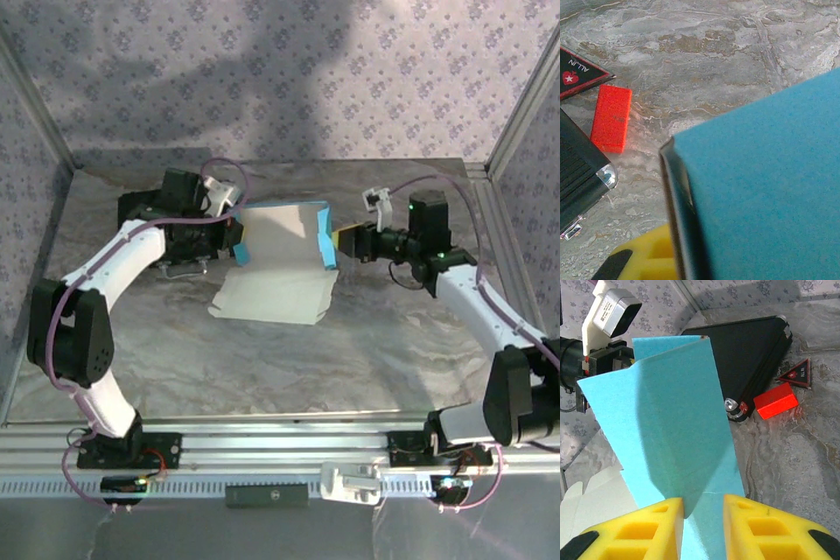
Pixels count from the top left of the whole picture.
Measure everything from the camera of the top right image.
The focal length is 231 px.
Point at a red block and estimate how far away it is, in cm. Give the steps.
Position in the image: (611, 118)
Edge pixels: (594, 116), (628, 121)
Size in the image = √((628 − 594)² + (121 − 116)²) = 34 px
True size ≈ 3.0 cm
Depth = focal length × true size / size in the image = 231 × 3.0 / 34 = 20.4 cm
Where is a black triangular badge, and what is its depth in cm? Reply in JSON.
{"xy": [573, 72], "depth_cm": 23.5}
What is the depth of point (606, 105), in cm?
21.6
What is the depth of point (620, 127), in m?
0.22
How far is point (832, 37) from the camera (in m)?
0.44
